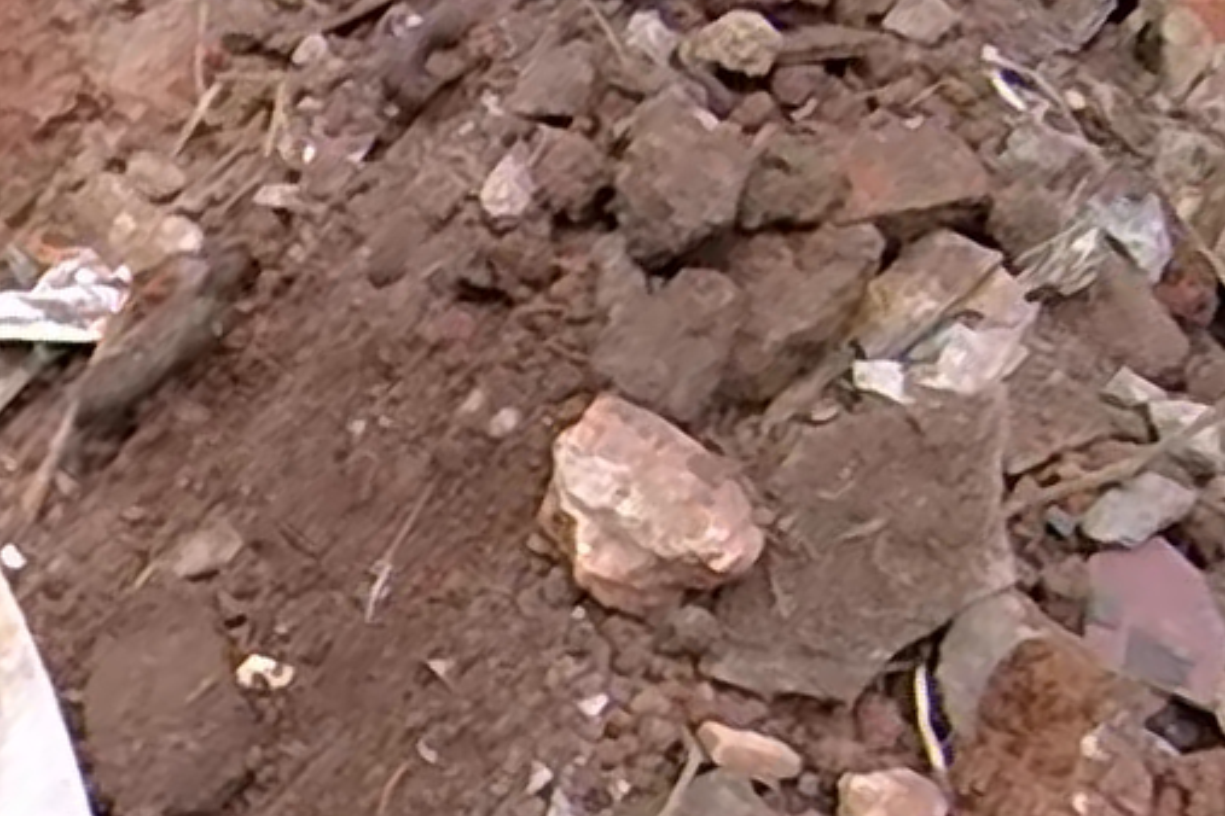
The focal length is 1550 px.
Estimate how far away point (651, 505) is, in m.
0.537
